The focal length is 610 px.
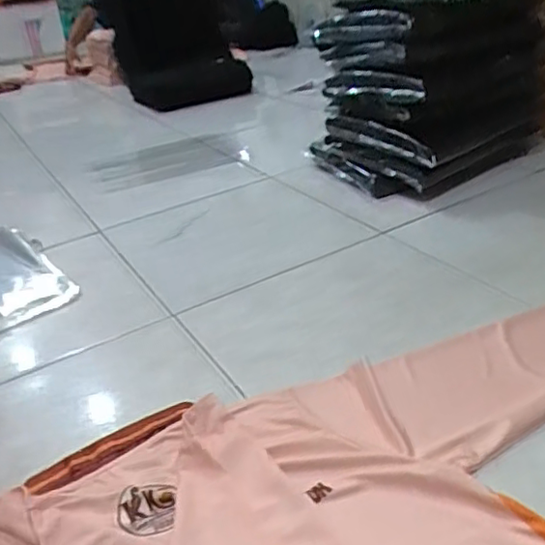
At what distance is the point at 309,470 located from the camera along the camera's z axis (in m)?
0.608

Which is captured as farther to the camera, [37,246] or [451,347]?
[37,246]

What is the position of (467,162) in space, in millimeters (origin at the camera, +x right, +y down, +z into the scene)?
(394, -222, 1222)

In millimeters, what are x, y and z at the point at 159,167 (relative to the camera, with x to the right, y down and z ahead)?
(-300, -279, 1613)

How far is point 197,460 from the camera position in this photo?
2.006 feet

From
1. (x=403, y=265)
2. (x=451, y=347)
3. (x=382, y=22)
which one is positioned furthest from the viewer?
(x=382, y=22)

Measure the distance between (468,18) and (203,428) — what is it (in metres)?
0.920

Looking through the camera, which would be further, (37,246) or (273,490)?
(37,246)

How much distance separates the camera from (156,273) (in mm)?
1232

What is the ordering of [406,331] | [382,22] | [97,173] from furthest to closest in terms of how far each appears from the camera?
[97,173], [382,22], [406,331]

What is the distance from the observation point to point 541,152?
1.311 m

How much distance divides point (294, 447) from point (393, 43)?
2.656 ft

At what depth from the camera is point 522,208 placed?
1.085m

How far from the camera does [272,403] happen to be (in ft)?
2.289

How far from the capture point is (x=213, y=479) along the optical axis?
1.957 ft

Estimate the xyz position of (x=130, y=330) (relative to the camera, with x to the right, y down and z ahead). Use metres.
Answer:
(-0.208, 0.086, 0.892)

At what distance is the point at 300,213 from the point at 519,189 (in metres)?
0.423

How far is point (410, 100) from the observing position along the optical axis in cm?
109.2

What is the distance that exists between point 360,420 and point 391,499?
0.327 ft

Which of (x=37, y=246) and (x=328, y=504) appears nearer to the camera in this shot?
(x=328, y=504)

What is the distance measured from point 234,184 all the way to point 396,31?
0.497 metres

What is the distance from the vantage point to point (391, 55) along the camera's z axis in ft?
3.736

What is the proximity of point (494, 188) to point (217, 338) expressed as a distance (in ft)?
2.172
